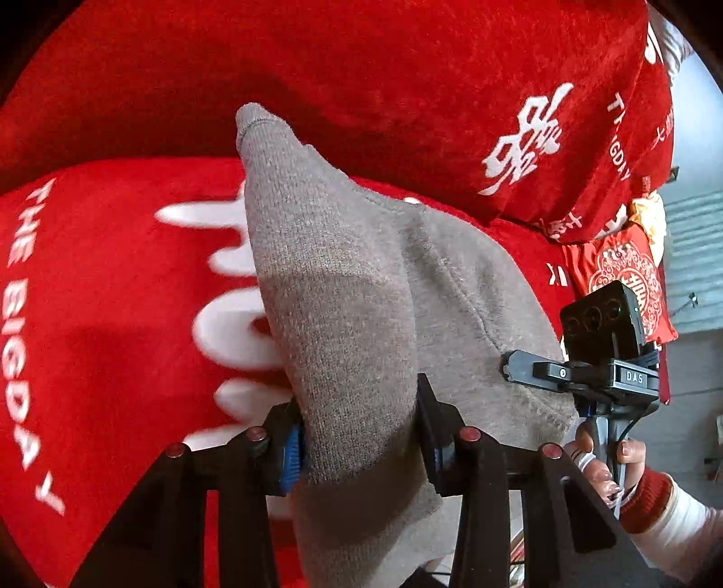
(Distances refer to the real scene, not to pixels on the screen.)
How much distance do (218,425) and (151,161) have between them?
0.24 meters

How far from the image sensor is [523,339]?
0.16 meters

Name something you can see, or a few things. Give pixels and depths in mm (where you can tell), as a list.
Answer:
- grey garment [361, 281]: 106 mm
- red blanket [113, 294]

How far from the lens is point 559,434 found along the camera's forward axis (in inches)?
5.48

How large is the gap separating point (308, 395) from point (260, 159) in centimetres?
9.9

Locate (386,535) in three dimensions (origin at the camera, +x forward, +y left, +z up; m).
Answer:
(0.088, -0.009, -0.094)

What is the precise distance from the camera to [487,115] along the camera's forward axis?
0.699ft

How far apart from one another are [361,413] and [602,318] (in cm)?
22.8

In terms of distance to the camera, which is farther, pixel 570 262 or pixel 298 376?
pixel 570 262

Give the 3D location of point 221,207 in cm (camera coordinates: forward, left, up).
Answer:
(21.1, 12.5, 8.8)

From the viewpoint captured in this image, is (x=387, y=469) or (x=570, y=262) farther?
(x=570, y=262)

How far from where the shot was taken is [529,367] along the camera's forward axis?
147 mm

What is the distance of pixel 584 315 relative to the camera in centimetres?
20.0

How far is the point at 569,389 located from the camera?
0.14 meters

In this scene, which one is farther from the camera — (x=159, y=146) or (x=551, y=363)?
(x=159, y=146)

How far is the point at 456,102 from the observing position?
0.19 m

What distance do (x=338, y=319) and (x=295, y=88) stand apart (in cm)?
18.2

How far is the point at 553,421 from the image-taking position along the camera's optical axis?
14.2 cm
